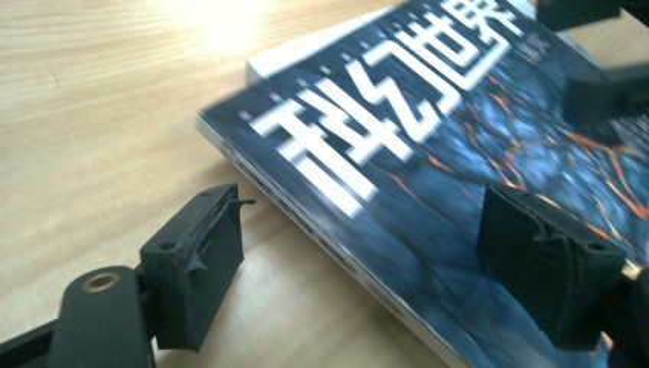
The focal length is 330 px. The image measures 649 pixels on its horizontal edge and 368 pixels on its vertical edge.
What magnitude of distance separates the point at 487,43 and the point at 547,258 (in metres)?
0.133

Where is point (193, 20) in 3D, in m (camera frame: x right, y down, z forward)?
(-0.062, -0.077, 0.156)

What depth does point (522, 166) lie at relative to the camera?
0.119m

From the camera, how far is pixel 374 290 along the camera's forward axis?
8.5cm

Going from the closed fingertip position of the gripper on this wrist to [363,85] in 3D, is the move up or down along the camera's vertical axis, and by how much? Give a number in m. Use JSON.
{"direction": "up", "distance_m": 0.042}

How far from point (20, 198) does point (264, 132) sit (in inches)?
3.06

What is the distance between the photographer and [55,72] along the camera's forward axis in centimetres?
12.3

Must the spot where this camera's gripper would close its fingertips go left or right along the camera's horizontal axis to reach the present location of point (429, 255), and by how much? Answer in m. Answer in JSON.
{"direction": "right", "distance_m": 0.018}

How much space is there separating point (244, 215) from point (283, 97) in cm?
4.3

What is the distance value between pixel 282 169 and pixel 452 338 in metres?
0.059

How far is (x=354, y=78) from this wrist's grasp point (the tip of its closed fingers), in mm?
44

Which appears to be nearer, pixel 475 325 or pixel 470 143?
pixel 475 325

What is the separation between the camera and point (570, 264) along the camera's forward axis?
0.064 metres

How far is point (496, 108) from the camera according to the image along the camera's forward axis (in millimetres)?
141

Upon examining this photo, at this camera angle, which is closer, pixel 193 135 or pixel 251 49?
pixel 193 135

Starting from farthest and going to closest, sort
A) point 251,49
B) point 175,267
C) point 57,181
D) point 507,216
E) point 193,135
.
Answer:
point 251,49
point 193,135
point 57,181
point 507,216
point 175,267

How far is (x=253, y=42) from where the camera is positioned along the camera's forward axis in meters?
0.159

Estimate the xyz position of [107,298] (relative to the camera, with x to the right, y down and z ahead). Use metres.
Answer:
(-0.035, 0.018, 0.053)

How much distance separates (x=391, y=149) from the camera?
0.102m

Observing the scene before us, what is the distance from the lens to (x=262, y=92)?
98mm

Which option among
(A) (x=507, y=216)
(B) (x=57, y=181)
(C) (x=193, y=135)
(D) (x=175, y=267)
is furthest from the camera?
(C) (x=193, y=135)

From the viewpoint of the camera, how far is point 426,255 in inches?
3.45

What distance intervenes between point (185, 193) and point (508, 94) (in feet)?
0.469

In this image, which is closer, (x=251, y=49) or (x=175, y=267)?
(x=175, y=267)

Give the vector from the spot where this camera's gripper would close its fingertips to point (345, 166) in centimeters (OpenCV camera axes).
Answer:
(-0.4, -1.2, -2.0)

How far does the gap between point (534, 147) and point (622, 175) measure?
51mm

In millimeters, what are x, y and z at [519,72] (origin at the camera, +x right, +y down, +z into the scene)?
(94, -54, 160)
